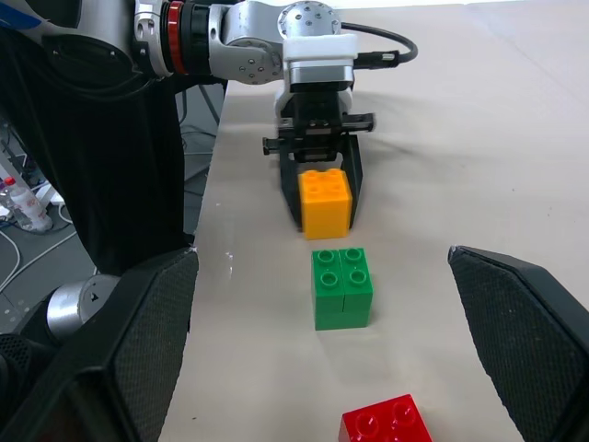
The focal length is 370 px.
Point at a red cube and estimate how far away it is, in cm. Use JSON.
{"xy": [382, 426], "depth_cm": 13.8}
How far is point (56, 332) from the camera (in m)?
0.346
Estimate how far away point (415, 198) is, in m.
0.276
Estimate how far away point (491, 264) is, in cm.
8.2
